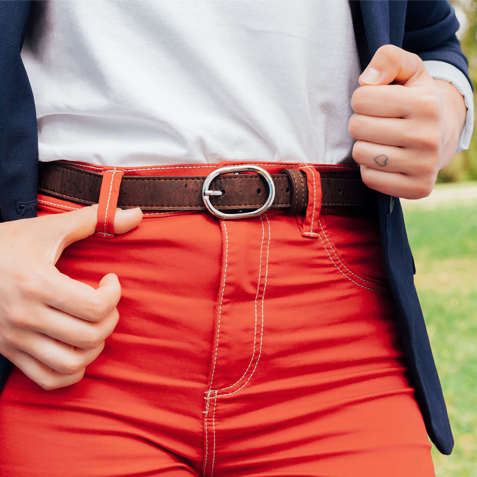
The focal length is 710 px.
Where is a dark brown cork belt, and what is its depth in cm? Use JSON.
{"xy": [193, 185], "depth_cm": 51.7}
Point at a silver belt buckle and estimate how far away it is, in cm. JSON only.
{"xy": [219, 192], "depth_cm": 51.4}
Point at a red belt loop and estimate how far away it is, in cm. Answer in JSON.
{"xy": [312, 201], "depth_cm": 53.2}
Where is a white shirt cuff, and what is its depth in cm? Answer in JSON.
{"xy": [462, 88], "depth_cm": 60.2}
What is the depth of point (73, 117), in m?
0.547
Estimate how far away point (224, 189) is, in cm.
51.7
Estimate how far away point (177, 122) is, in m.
0.527
